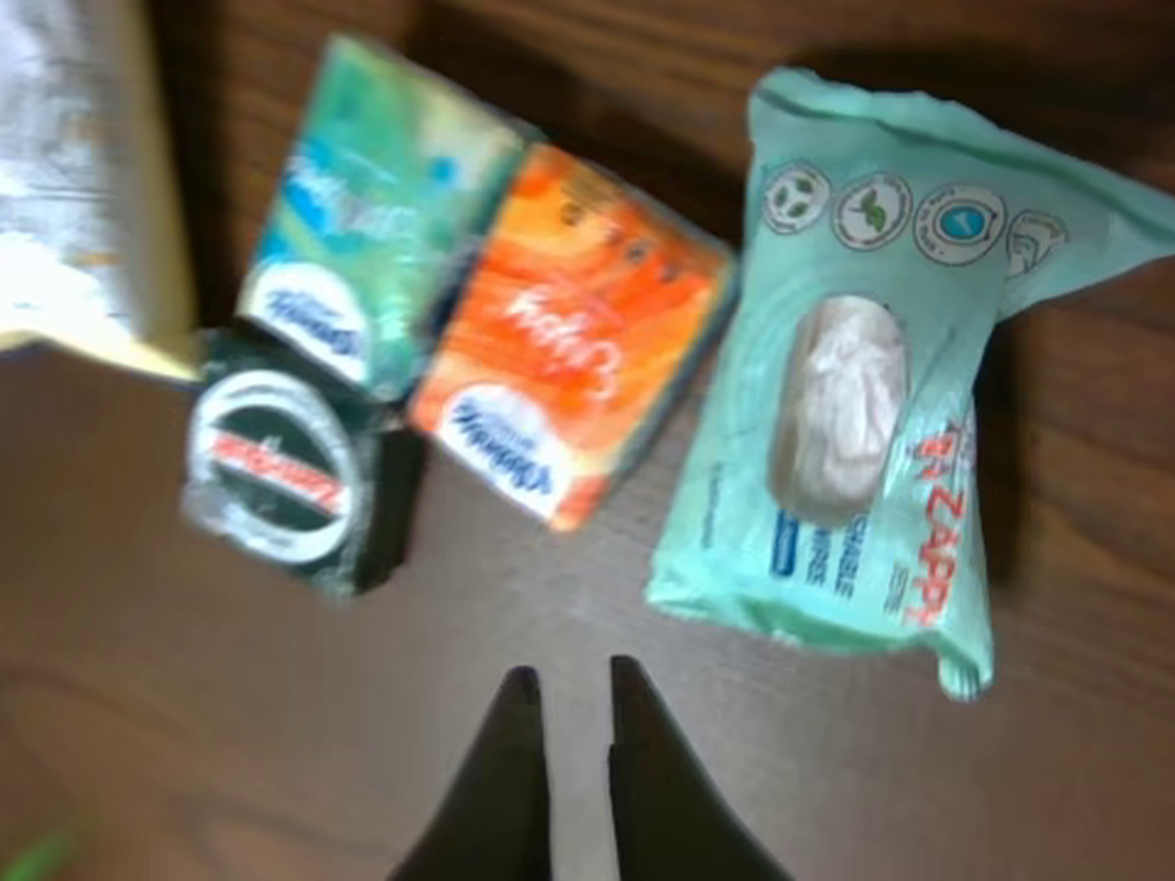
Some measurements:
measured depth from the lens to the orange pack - 6.6 in
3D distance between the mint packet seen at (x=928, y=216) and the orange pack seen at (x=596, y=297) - 2.6 in
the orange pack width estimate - 2.0 in
